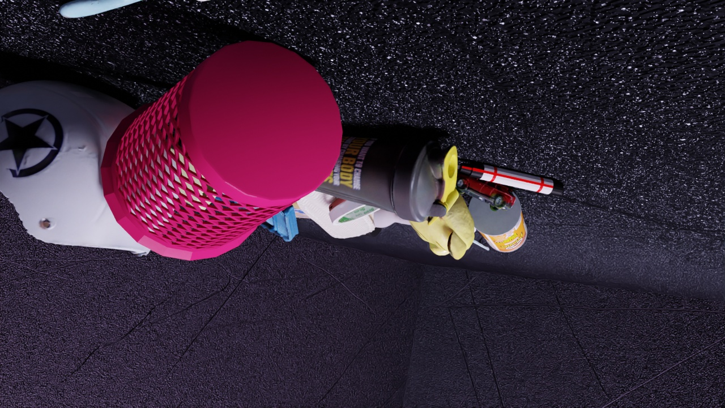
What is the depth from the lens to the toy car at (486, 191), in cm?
72.3
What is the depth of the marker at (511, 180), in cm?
65.9
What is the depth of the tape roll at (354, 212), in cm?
76.3
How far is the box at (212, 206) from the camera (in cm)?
86.6
